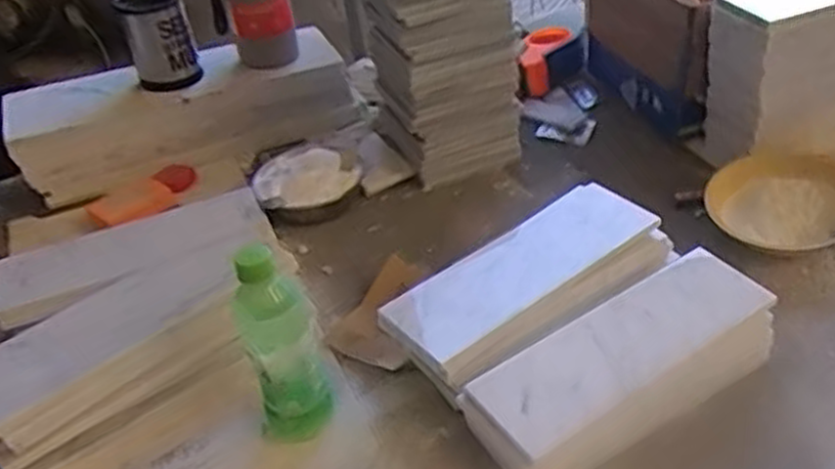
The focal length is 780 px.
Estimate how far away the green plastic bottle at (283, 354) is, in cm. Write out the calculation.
Edge pixels: (252, 243), (307, 439)
True size ≈ 18.4 cm
Size in the image = √((307 - 252)² + (439 - 243)²) = 204 px
Depth = focal length × true size / size in the image = 780 × 18.4 / 204 = 70.4 cm
